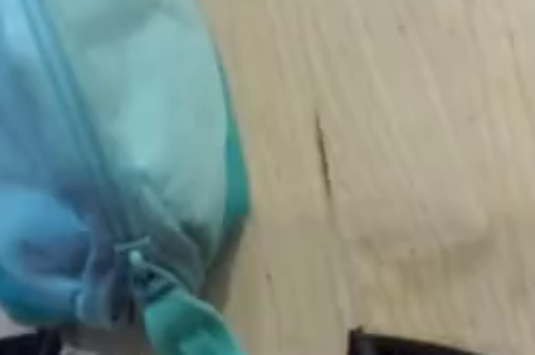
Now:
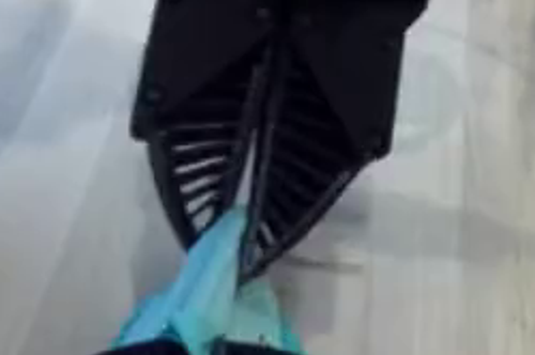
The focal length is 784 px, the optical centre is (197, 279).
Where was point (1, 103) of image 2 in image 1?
out of view
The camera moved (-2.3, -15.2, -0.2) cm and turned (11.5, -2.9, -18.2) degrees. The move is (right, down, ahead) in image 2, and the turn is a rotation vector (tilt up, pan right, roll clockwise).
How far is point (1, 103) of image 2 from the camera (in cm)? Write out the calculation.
In image 1: out of view, so can't triangulate
Estimated depth ≈ 40.3 cm
